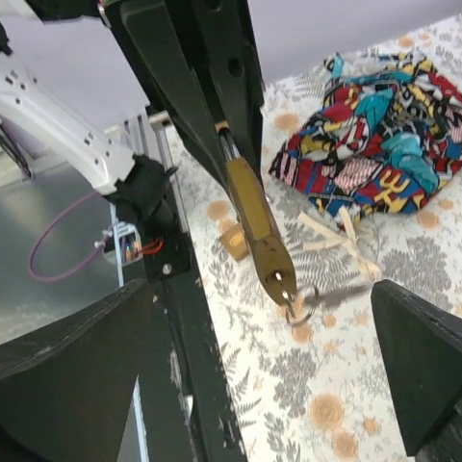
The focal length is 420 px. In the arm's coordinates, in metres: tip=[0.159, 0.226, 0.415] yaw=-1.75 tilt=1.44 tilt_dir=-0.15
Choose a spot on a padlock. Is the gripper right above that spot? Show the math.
Padlock: at (257, 226)
Going straight down, the gripper lands at: (337, 432)
Offset right in the image ≈ -0.005 m
Offset up in the image ≈ 0.034 m
Image right, in the arm's axes = (cos(yaw), sin(yaw)) = (cos(-1.75), sin(-1.75)) = (-0.178, -0.984)
Image up, in the arm's axes = (-sin(yaw), cos(yaw)) = (0.984, -0.178)
Move = offset right * image right + offset up * image up = -0.005 * (-0.178, -0.984) + 0.034 * (0.984, -0.178) = (0.034, -0.001) m
Goal = tip + move = (0.159, 0.226) + (0.034, -0.001) = (0.193, 0.225) m
Distance to move = sqrt(0.034^2 + (-0.001)^2) = 0.034 m
Lined up (within 0.02 m)? 0.034 >= 0.02, so no
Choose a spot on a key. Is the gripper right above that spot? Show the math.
Key: at (285, 286)
Going straight down, the gripper lands at: (337, 432)
Offset right in the image ≈ 0.001 m
Offset up in the image ≈ 0.022 m
Image right, in the arm's axes = (cos(yaw), sin(yaw)) = (cos(-1.75), sin(-1.75)) = (-0.178, -0.984)
Image up, in the arm's axes = (-sin(yaw), cos(yaw)) = (0.984, -0.178)
Move = offset right * image right + offset up * image up = 0.001 * (-0.178, -0.984) + 0.022 * (0.984, -0.178) = (0.021, -0.005) m
Goal = tip + move = (0.159, 0.226) + (0.021, -0.005) = (0.180, 0.221) m
Distance to move = sqrt(0.021^2 + (-0.005)^2) = 0.022 m
Lined up (within 0.02 m)? 0.022 >= 0.02, so no
